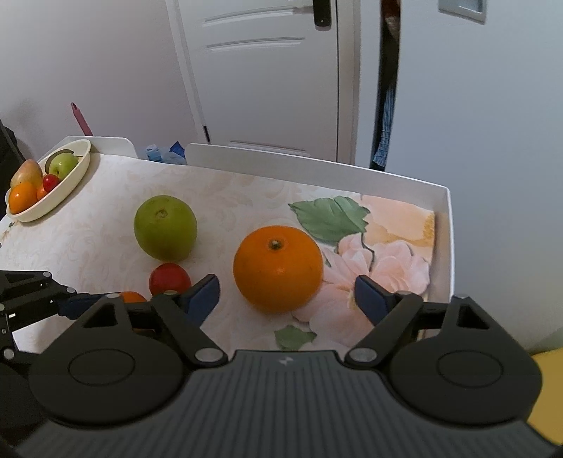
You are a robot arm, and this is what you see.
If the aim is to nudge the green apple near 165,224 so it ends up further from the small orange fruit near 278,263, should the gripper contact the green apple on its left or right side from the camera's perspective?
right
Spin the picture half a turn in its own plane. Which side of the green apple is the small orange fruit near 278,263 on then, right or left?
left
